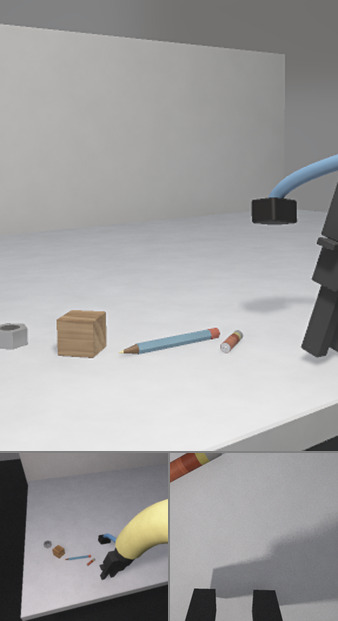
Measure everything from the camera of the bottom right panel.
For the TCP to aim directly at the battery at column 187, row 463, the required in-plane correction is 0.028m to the left and 0.082m up.
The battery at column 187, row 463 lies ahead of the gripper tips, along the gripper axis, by 0.023m.
